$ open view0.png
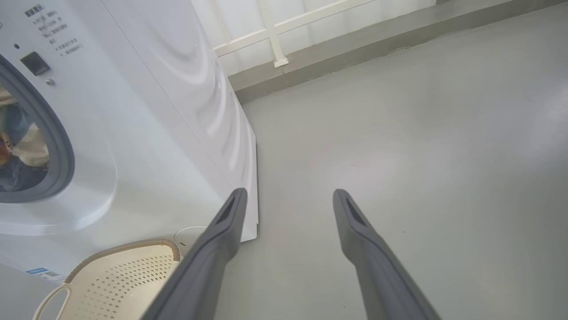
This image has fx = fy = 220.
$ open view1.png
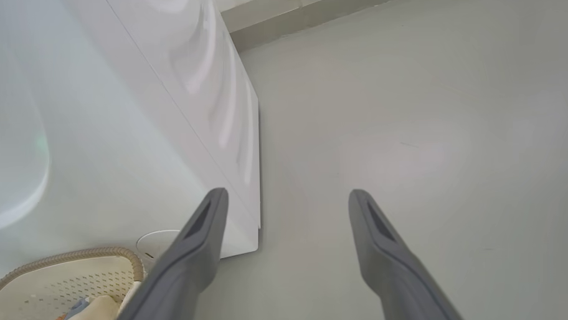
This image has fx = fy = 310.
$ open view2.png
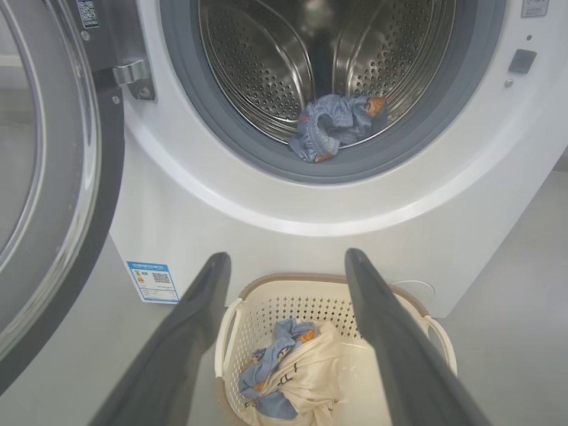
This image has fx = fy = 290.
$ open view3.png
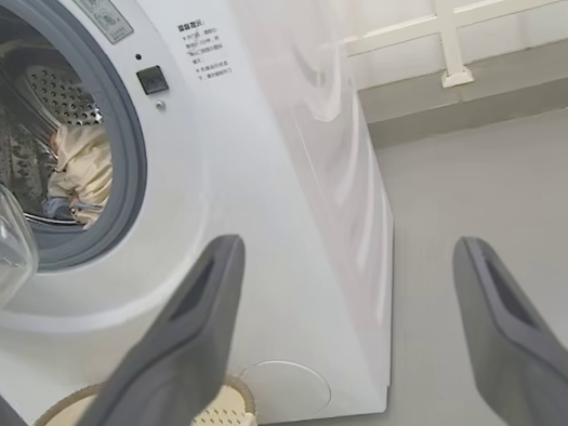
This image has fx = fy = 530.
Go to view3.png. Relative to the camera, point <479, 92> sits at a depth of 121.8 cm.
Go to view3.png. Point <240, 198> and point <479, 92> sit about 92.1 cm from each other.
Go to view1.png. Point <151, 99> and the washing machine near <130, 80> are 2.8 cm apart.
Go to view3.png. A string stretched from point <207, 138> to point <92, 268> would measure 23.8 cm.
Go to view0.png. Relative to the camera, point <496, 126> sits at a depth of 54.5 cm.
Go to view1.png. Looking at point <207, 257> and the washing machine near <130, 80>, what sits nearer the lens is point <207, 257>.
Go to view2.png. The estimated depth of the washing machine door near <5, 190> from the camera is 20.2 cm.
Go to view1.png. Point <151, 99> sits 29.3 cm from the camera.
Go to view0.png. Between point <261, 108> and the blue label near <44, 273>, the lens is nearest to the blue label near <44, 273>.
